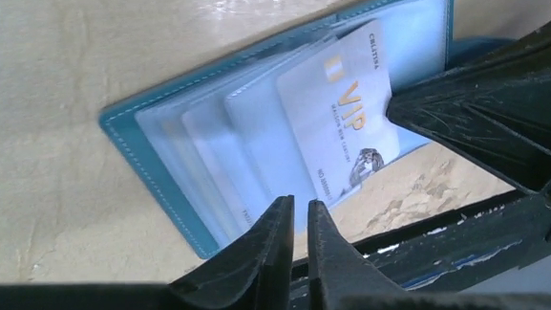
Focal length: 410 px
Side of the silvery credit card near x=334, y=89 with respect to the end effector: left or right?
right
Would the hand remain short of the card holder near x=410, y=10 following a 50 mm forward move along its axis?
Yes.
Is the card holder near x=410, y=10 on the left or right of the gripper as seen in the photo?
right
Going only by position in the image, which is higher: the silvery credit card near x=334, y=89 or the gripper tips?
The silvery credit card near x=334, y=89.
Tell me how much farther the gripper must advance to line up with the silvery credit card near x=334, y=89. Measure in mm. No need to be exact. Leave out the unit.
55
